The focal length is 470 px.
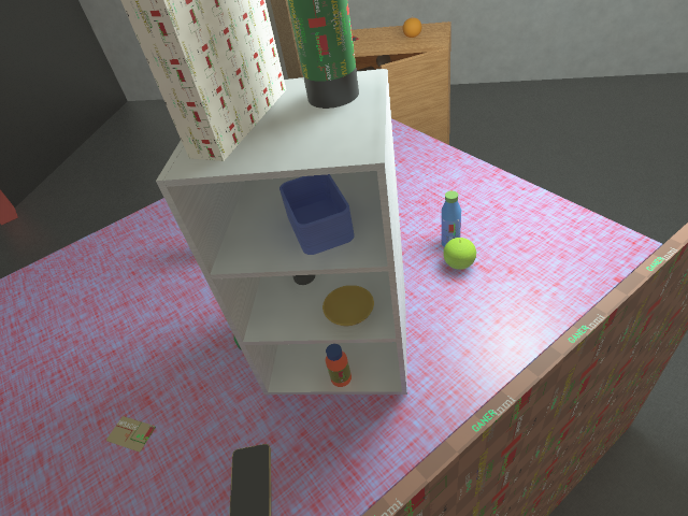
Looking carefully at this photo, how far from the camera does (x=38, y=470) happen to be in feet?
2.992

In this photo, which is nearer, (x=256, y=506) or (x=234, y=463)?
(x=256, y=506)

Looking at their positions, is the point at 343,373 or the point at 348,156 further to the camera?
the point at 343,373

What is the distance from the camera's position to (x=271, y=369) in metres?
0.979

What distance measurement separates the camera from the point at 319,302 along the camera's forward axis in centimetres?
87.2

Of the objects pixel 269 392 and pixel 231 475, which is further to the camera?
pixel 269 392

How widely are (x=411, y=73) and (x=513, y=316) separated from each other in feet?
4.042

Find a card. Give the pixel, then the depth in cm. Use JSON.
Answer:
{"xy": [131, 433], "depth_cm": 93.8}

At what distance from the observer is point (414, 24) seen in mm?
1934

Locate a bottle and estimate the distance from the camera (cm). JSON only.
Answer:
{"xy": [338, 366], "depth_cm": 88.8}

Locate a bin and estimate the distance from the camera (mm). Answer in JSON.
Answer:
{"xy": [316, 205], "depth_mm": 792}

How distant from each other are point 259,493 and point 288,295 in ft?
1.142

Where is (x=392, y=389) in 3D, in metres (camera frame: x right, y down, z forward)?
(0.095, 0.255, 0.915)

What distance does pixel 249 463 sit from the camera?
2.797ft

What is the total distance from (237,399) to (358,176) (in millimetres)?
510

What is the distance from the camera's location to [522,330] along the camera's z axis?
98.0 centimetres

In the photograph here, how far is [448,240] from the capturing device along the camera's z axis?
1.161 m

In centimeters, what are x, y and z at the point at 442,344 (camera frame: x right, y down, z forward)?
(20.5, 18.0, 98.4)

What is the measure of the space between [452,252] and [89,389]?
0.860 metres

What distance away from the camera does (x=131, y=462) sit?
895mm
